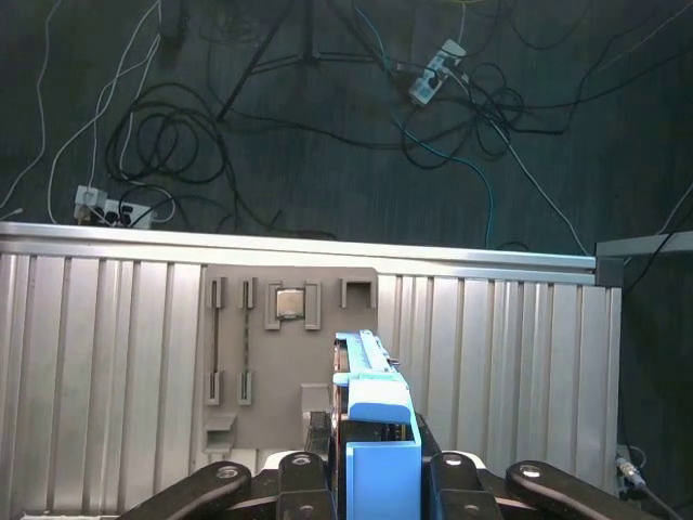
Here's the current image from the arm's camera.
[request] Which of the small square processor chip at (287, 302) and the disk at (378, 403) is at the front, depth-wise?
a: the small square processor chip
b: the disk
[reply] b: the disk
[request] Which of the flat grey fixture plate at (272, 390) and point (358, 153) is at the front, depth-wise?
a: the flat grey fixture plate at (272, 390)
b: point (358, 153)
[reply] a: the flat grey fixture plate at (272, 390)
[request] Which of point (135, 439) and point (401, 93) is at the front, depth-wise?
a: point (401, 93)
b: point (135, 439)
[reply] b: point (135, 439)
[request] Which of point (630, 217) and the ribbed metal table at (107, 359) is at the front, depth-wise?
a: point (630, 217)
b: the ribbed metal table at (107, 359)
[reply] b: the ribbed metal table at (107, 359)
[request] Which of point (357, 247) and point (642, 20) is at the front, depth-wise?
a: point (642, 20)
b: point (357, 247)
[reply] b: point (357, 247)
[request] So is point (588, 40) further from the camera than 700 millimeters, would you say?
a: No
b: Yes
[reply] b: Yes
